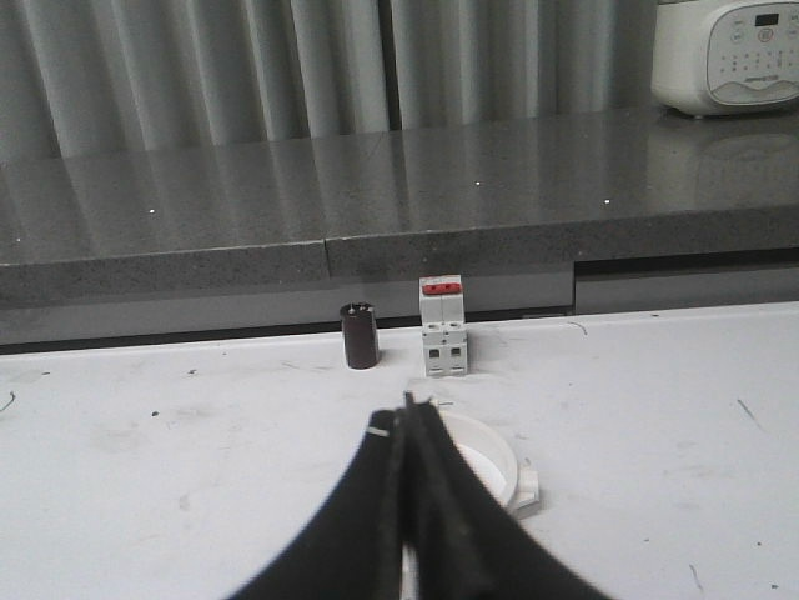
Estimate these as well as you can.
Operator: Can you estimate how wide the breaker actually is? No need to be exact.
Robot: 3 cm
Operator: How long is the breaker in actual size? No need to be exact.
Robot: 8 cm
